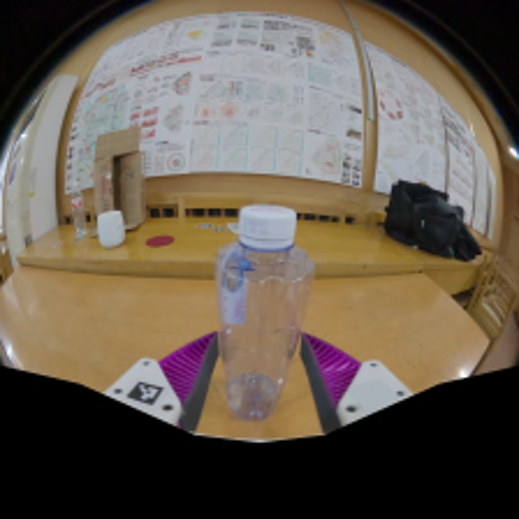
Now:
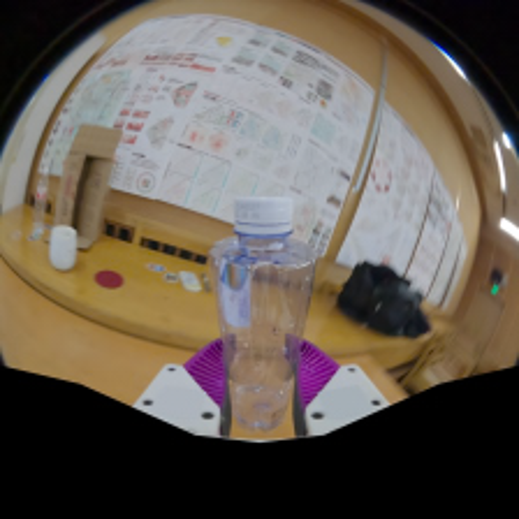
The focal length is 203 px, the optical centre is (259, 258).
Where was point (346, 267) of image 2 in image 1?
[385, 194]
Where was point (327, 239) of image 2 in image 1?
[359, 171]
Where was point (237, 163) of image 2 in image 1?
[252, 122]
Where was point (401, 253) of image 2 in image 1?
[436, 177]
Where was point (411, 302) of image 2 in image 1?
[453, 215]
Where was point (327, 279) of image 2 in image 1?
[371, 210]
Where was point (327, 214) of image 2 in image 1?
[352, 147]
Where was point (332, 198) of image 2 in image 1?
[351, 131]
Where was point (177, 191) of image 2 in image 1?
[207, 160]
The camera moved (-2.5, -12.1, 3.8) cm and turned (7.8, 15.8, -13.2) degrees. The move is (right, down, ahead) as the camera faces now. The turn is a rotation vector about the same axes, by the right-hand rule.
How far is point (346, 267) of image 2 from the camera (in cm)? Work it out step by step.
In image 1: (385, 194)
Lens distortion: too large to triangulate
Estimated depth ≈ 110.6 cm
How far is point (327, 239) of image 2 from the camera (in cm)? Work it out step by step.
In image 1: (359, 171)
Lens distortion: too large to triangulate
Estimated depth ≈ 100.0 cm
